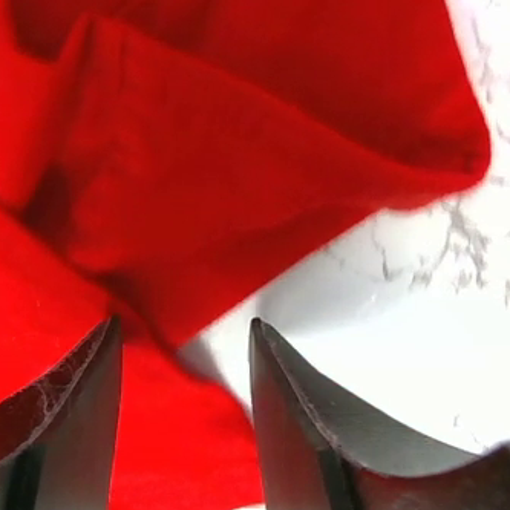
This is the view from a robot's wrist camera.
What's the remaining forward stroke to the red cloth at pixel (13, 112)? Around 0.021 metres.
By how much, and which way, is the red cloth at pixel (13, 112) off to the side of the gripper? Left: 0.035 metres.
